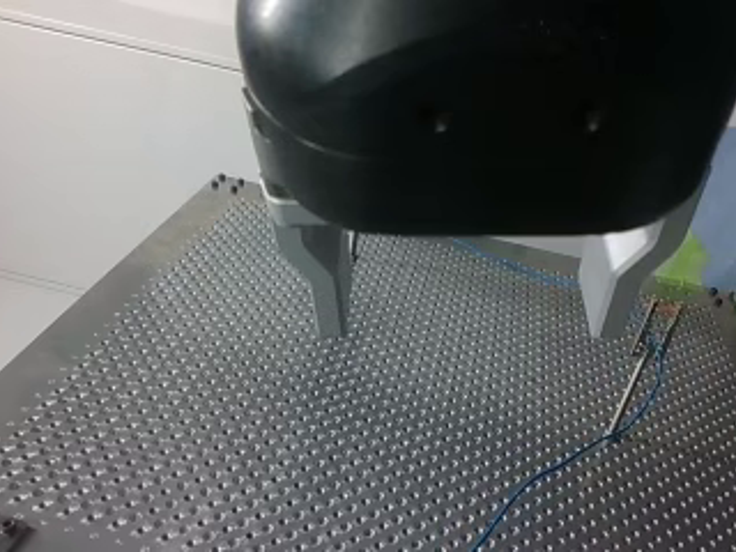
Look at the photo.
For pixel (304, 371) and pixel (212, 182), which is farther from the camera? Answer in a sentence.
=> In this photo, of pixel (304, 371) and pixel (212, 182), the more distant one is pixel (212, 182).
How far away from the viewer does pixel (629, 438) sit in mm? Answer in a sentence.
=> The picture puts pixel (629, 438) at a depth of 715 mm.
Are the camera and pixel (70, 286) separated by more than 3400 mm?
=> nope
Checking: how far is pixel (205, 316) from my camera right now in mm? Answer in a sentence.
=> The estimated depth of pixel (205, 316) from the camera is 793 mm.
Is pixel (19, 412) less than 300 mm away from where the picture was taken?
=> nope
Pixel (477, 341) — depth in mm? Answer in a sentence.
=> Seen from the camera, pixel (477, 341) lies at a depth of 829 mm.
